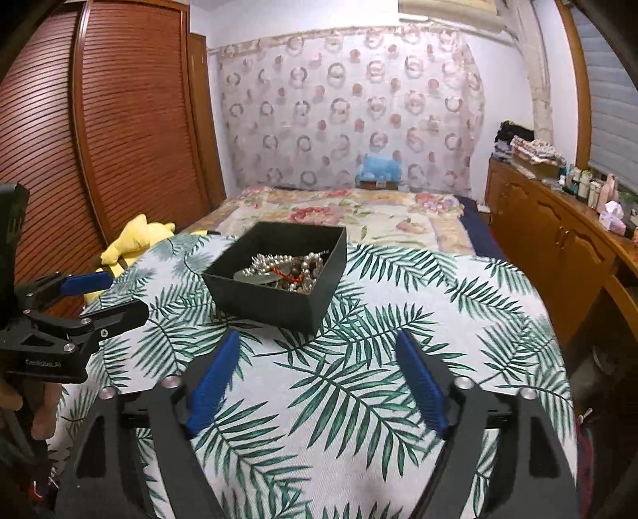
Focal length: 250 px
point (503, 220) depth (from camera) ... 1.444 m.
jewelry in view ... Yes.
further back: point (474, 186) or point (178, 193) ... Point (474, 186).
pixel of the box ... (263, 302)
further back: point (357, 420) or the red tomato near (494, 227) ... Not visible.
